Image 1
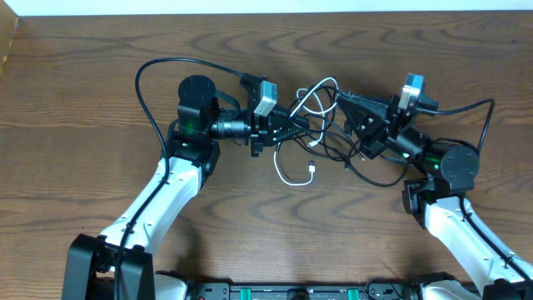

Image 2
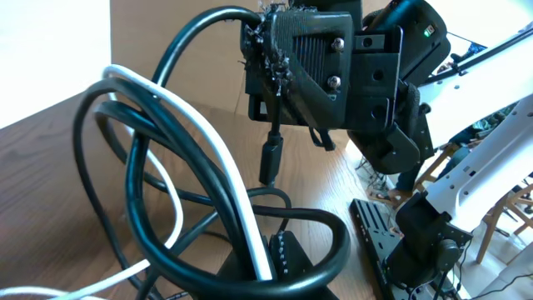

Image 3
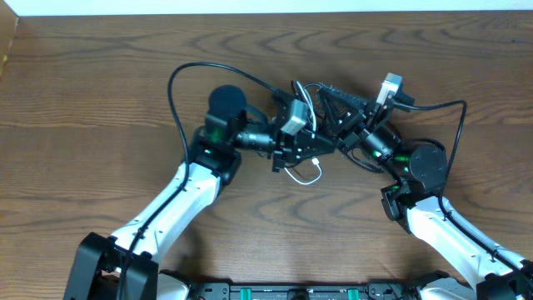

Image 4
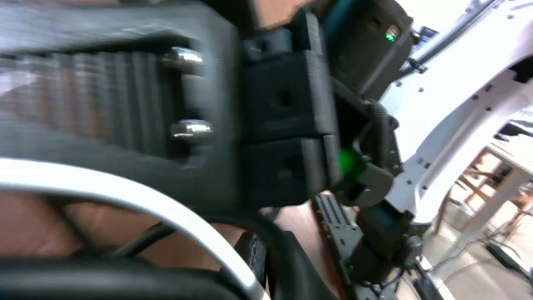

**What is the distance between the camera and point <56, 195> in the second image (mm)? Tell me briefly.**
425 mm or so.

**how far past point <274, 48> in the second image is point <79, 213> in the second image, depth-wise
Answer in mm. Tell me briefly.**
Estimated 306 mm.

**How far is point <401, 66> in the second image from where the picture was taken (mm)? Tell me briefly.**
It's roughly 218 mm from the lens.

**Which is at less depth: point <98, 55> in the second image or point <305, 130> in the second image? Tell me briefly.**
I'd say point <98, 55> in the second image.

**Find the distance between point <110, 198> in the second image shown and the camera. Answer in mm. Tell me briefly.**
Roughly 449 mm.

